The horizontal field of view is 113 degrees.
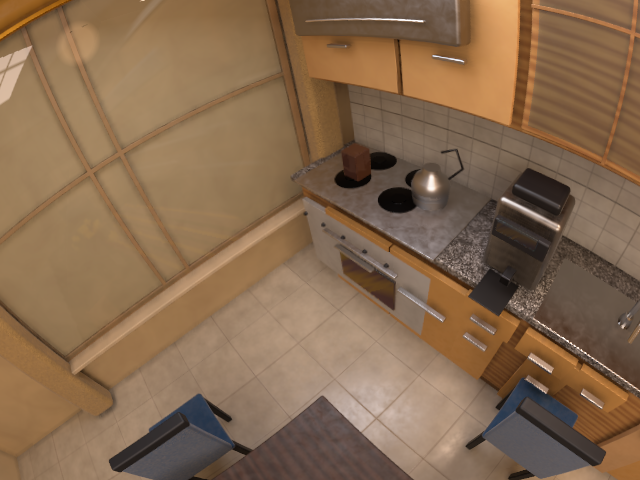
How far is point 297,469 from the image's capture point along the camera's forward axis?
1093 millimetres

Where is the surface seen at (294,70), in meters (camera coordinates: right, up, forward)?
(-0.179, 1.193, 2.060)

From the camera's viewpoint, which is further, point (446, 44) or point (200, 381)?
point (200, 381)

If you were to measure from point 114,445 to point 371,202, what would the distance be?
2.743 m

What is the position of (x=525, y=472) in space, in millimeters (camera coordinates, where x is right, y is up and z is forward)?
(1125, -1273, 1192)

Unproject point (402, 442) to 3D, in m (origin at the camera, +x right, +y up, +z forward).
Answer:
(0.525, -1.289, 1.736)

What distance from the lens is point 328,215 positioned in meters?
2.218

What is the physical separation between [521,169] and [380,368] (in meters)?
1.600

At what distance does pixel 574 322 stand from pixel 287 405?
72.73 inches

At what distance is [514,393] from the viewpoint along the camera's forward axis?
54.37 inches

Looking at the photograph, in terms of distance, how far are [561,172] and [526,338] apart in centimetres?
86.9

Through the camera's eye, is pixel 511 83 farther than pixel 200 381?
No

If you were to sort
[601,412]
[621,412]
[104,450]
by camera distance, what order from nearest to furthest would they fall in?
[621,412], [601,412], [104,450]

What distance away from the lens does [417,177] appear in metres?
1.794

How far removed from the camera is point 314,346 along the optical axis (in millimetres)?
2365

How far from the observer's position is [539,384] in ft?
4.282

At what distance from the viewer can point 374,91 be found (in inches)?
81.76

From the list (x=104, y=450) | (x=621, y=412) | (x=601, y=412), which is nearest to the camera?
(x=621, y=412)

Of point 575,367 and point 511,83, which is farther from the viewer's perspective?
point 575,367

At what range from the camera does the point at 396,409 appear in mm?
1907

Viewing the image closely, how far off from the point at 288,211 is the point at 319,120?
801mm

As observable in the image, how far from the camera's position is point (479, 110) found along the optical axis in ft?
3.928

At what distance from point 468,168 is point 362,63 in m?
0.911
